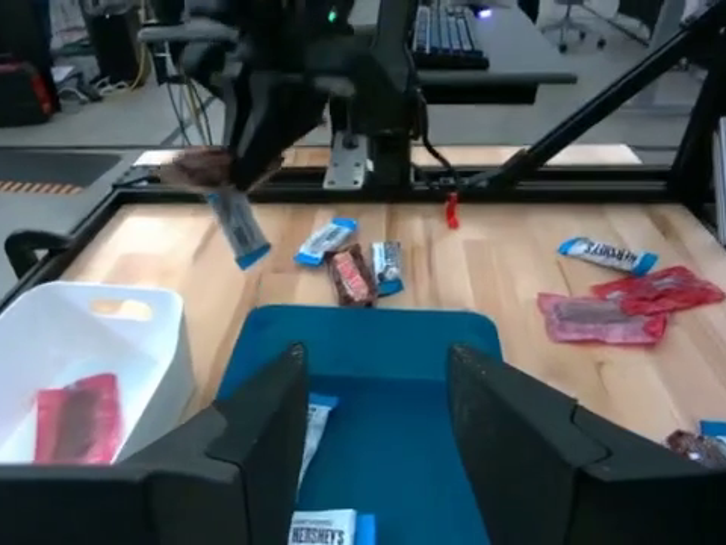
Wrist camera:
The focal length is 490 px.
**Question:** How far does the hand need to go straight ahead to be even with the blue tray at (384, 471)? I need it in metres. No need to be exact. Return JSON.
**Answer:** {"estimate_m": 0.17}

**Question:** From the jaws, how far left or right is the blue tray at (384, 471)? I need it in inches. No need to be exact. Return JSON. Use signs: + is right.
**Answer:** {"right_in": 1}

